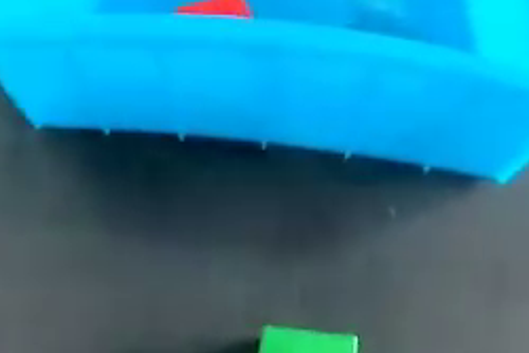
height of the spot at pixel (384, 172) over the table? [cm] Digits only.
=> 0.0
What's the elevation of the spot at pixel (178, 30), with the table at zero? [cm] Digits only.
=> 7.1
